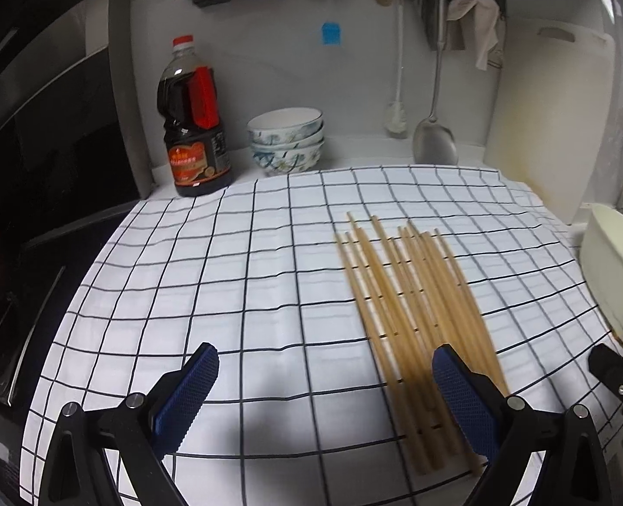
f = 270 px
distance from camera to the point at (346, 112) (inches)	17.2
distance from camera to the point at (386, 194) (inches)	13.7
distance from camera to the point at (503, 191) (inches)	14.3
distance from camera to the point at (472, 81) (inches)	15.5
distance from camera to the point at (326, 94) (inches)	16.2
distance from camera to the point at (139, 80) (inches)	12.8
